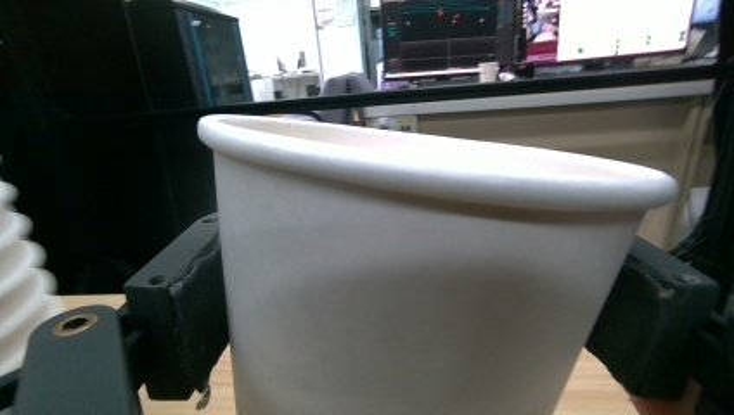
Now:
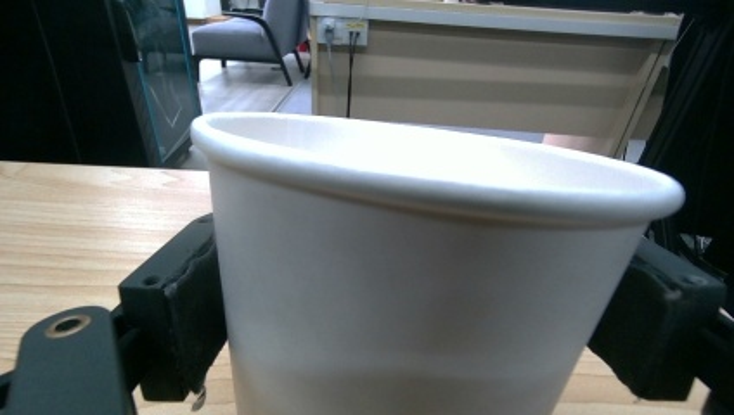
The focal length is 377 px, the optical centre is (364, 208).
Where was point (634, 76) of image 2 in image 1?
[680, 129]
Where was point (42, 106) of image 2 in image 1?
[160, 219]
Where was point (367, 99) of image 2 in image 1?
hidden
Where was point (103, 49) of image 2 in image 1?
[203, 168]
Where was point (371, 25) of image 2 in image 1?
[419, 119]
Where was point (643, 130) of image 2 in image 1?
[701, 178]
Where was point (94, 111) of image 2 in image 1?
[195, 217]
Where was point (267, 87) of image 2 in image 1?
hidden
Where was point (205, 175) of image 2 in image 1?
hidden
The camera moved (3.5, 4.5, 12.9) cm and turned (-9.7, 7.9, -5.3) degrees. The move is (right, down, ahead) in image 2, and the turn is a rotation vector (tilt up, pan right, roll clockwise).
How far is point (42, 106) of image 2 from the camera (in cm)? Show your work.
Match in image 1: (160, 219)
Lens distortion: small
Corrected for the turn = (160, 219) rotated by (9.7, -7.9, 5.3) degrees = (86, 129)
Disparity in x = 86 - 42 = 44 px
Pixels from centre = 86 - 364 = -278 px
Depth = (focal length * move right - pixels from centre * move ahead) / disparity = (377 * 3.5 - (-278) * 12.9) / 44 = (1319.5 - (-3586.2)) / 44 = 4905.7 / 44 = 111.5 cm
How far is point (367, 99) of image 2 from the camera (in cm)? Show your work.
Match in image 1: hidden, so can't triangulate
Estimated depth: about 140.1 cm
